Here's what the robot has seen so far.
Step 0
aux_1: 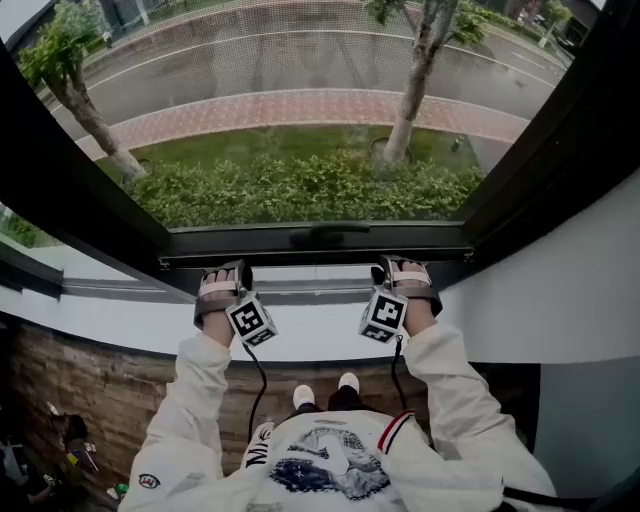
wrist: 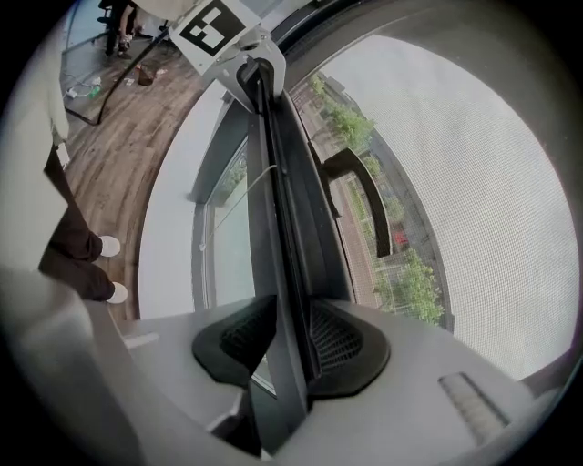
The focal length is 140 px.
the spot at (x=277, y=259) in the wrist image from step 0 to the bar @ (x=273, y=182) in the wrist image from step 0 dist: 8.2 centimetres.
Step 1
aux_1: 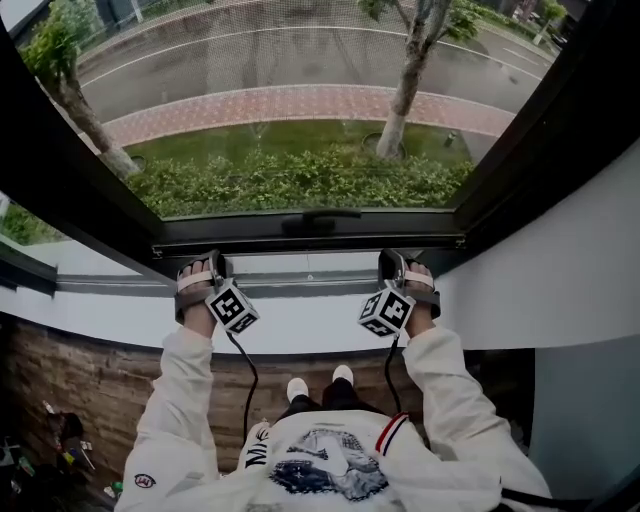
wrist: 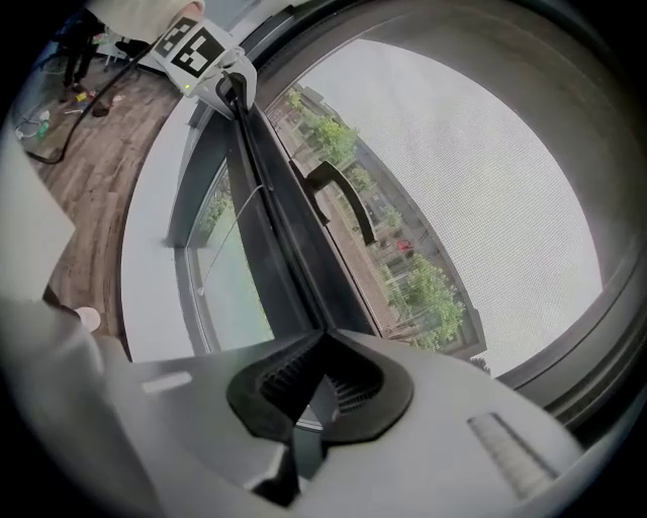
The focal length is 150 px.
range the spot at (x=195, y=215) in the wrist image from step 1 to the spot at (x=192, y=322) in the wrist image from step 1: 55.0 centimetres.
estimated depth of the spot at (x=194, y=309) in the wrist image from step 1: 64.4 centimetres.
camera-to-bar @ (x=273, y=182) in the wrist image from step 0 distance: 14.4 centimetres.
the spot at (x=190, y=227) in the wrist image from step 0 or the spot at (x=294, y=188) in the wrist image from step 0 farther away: The spot at (x=190, y=227) in the wrist image from step 0.
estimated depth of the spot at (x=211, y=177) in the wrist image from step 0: 69.8 centimetres.
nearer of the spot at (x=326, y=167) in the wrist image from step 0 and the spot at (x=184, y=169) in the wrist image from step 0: The spot at (x=326, y=167) in the wrist image from step 0.
